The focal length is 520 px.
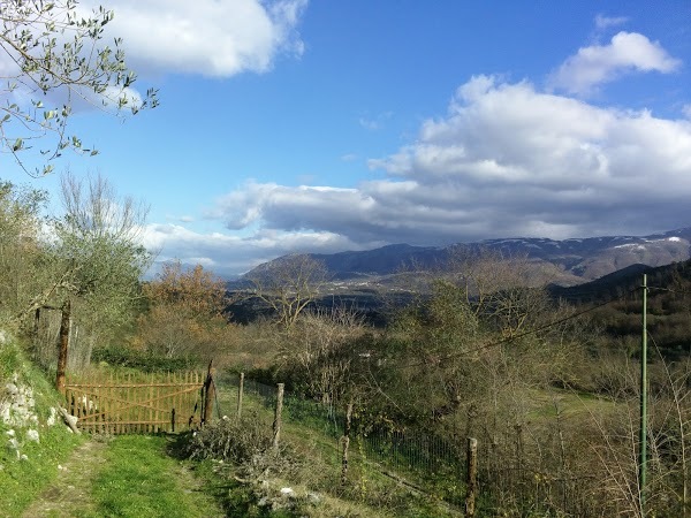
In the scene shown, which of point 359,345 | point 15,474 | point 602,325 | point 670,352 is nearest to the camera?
point 15,474

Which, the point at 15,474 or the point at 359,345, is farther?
the point at 359,345

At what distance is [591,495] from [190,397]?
9.86 m

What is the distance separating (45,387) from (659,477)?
1246 centimetres

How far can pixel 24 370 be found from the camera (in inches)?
445

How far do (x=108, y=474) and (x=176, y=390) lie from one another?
444 cm

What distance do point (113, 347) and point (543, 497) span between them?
22.0 metres

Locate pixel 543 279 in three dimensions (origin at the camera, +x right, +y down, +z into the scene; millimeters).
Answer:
(10611, 1083, 28094)

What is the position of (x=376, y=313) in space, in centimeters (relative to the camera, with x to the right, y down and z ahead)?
(179, 320, 3062)

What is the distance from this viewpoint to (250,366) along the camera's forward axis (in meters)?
28.6

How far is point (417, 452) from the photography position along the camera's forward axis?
15.2m

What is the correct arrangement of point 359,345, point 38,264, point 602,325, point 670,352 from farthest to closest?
point 602,325, point 670,352, point 359,345, point 38,264

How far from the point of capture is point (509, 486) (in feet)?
35.0

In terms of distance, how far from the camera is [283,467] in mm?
9992

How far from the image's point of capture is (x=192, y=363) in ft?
86.3

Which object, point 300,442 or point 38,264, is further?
point 38,264

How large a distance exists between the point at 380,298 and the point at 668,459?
16.5 meters

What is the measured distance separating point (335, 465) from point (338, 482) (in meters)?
3.05

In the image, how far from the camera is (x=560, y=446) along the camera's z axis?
10.8 meters

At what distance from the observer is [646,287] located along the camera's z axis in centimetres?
941

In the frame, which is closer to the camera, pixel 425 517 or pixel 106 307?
pixel 425 517

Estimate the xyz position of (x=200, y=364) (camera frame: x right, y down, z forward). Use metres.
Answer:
(-7.68, 5.60, 27.78)

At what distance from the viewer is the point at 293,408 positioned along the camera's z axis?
20.4 meters
